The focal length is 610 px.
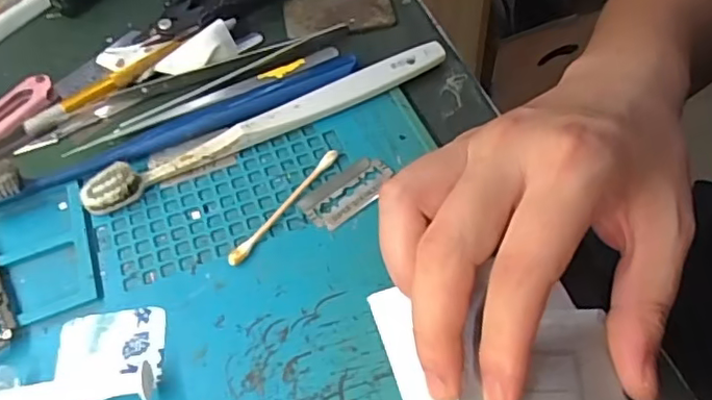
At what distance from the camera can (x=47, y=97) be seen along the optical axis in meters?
0.312

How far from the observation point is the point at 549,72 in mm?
1147

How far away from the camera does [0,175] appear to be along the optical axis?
0.263m

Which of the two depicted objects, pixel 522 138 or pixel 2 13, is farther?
pixel 2 13

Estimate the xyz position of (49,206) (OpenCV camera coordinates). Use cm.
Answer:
(-14.1, 0.3, 28.1)

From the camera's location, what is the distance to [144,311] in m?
0.246

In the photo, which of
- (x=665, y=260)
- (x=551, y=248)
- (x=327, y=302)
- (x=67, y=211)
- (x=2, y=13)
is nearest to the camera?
(x=551, y=248)

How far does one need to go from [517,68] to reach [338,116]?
2.935 ft

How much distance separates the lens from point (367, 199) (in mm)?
270

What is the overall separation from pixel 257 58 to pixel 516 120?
15.3 cm

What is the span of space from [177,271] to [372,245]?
0.270 feet

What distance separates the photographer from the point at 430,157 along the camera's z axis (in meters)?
0.233

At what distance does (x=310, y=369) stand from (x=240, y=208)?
82mm

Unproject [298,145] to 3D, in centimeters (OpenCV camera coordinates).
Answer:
(-2.8, -2.6, 29.2)

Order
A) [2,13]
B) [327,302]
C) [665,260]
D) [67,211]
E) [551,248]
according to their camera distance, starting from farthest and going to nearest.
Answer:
[2,13], [67,211], [327,302], [665,260], [551,248]

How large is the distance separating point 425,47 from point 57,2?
0.215 metres

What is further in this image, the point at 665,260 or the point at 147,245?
the point at 147,245

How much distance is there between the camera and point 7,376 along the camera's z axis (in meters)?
0.222

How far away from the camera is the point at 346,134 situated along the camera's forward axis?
29.2 centimetres

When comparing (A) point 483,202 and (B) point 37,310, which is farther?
(B) point 37,310

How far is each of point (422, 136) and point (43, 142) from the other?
0.617 feet

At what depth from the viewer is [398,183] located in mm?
217

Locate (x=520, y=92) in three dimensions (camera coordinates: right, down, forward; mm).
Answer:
(311, -203, 1158)
